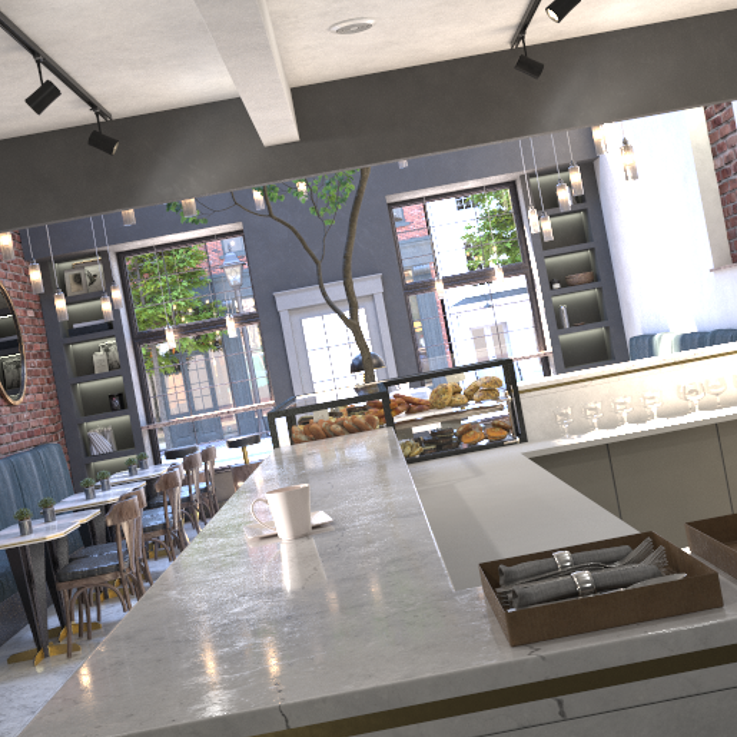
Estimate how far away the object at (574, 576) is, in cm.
150.4
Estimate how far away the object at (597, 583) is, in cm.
154.0
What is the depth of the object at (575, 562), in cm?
157.1
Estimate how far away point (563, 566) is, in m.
1.585
